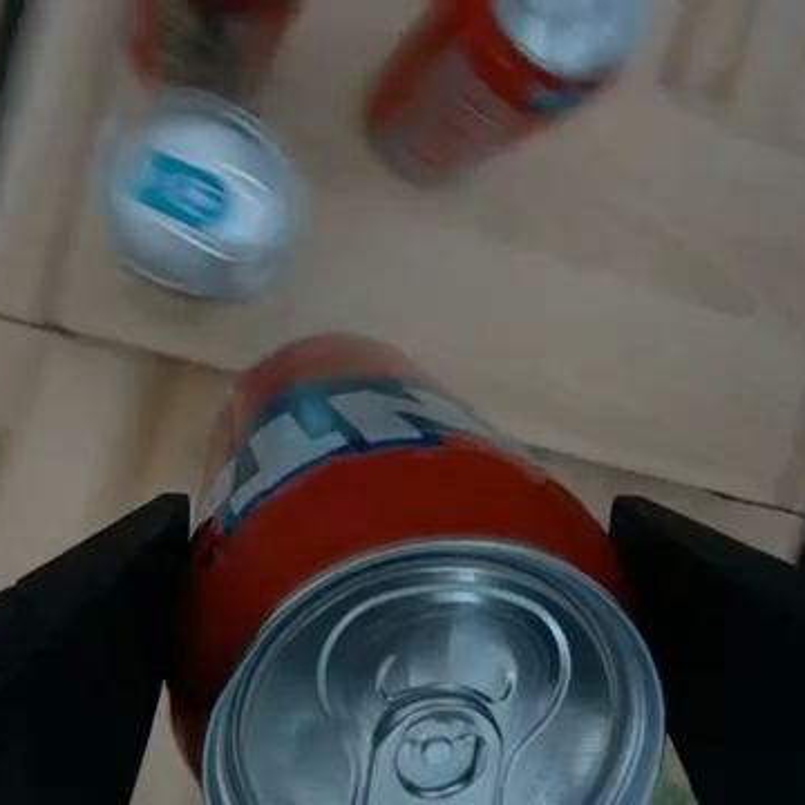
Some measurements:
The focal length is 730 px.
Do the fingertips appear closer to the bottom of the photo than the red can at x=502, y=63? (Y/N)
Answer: Y
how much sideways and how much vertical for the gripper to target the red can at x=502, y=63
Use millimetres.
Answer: 43 millimetres right, 81 millimetres up
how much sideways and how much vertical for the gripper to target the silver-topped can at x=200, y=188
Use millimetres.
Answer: 47 millimetres left, 45 millimetres up
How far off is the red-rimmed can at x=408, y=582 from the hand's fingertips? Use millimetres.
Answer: 32 millimetres
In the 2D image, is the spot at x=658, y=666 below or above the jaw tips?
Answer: below
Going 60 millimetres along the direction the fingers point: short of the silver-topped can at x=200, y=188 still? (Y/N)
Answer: Y
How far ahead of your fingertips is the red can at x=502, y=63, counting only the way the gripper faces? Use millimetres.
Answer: 159 millimetres
